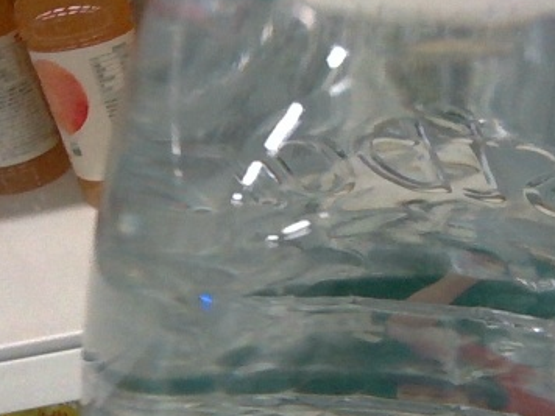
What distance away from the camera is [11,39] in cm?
41.9

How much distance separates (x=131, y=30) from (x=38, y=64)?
57mm

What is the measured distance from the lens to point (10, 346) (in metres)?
0.314

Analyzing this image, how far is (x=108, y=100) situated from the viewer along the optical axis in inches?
14.71

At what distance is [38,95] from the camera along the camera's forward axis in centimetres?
44.5

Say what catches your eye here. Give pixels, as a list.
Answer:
- clear ribbed water bottle (437, 298)

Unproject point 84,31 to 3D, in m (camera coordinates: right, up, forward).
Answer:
(-0.105, 0.097, 0.359)

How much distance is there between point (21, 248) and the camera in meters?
0.391

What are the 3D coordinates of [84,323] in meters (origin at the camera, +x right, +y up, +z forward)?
(-0.096, -0.058, 0.316)

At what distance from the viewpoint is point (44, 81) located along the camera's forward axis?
0.376 meters

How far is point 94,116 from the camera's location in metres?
0.376

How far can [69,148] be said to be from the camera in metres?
0.397
